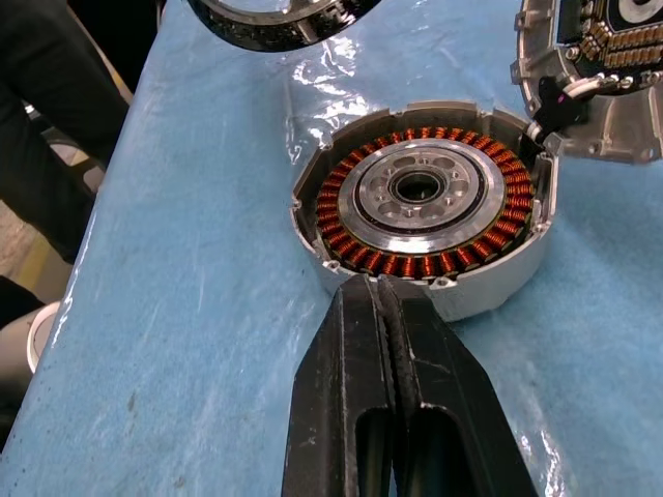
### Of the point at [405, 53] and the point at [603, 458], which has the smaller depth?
the point at [603, 458]

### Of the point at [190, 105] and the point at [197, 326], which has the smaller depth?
the point at [197, 326]

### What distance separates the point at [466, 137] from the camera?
approx. 157 mm

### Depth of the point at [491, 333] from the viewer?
approx. 139 mm

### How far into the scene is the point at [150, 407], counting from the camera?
approx. 156 mm

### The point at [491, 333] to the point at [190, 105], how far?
approx. 264 mm

